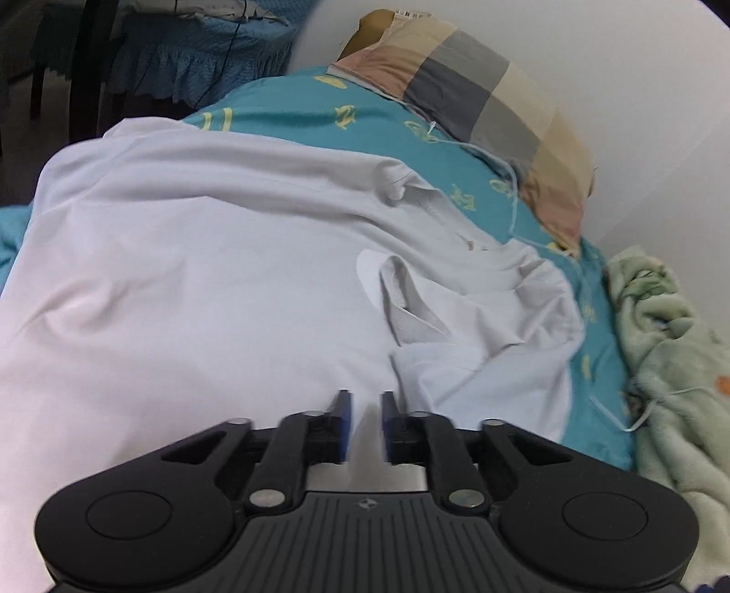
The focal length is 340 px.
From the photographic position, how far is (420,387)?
17.1cm

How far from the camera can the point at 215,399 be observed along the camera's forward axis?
5.43 inches

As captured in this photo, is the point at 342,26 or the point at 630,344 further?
the point at 342,26

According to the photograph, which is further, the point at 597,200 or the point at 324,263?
the point at 597,200

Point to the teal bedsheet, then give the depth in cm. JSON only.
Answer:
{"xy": [292, 114], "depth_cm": 31.8}

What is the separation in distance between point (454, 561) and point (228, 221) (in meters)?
0.205

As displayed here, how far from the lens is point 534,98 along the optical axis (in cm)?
67.2

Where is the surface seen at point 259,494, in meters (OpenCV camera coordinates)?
(-0.023, 0.036, 0.061)

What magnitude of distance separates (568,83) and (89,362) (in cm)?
121.0

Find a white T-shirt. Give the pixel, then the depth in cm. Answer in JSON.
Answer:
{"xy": [205, 273], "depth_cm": 16.8}

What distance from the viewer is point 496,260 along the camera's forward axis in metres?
0.357

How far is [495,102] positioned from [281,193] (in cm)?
69.3

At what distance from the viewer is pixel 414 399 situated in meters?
0.169

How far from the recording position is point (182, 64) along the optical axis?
0.513 metres

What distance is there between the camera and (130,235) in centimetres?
14.9

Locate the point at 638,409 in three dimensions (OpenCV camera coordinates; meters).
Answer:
(0.442, 0.149, 0.414)

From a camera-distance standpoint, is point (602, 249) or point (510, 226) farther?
point (602, 249)

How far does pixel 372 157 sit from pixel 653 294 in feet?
2.246

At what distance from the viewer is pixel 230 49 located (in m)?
0.509
